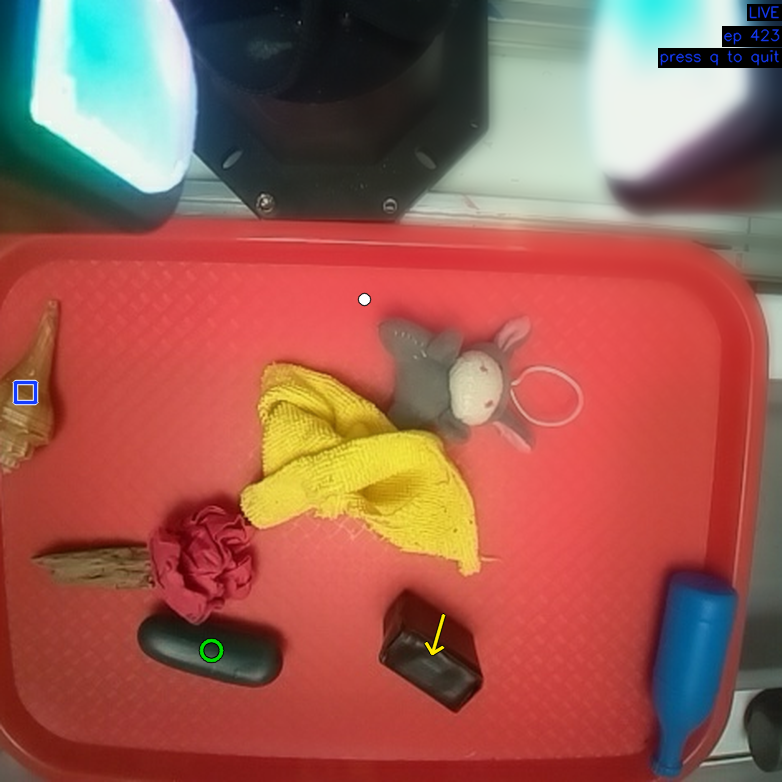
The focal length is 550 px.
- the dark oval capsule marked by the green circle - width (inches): 1.1
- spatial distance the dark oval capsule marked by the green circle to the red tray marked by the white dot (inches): 7.8
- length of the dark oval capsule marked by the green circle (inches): 3.0
